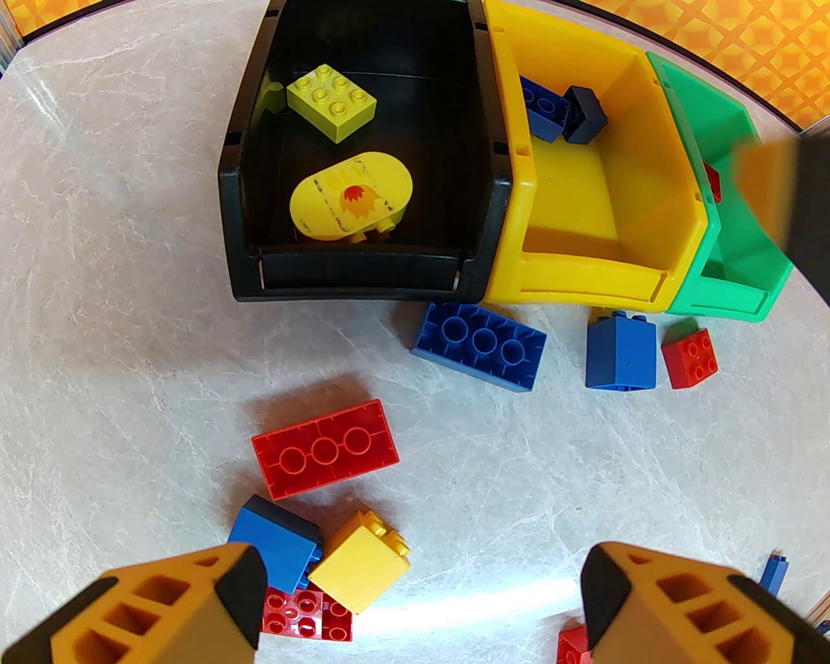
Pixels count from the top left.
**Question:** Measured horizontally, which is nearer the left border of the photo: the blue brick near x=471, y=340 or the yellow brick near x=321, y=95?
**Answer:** The yellow brick.

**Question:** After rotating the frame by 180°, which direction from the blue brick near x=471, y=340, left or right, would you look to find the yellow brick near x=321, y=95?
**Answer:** Right.

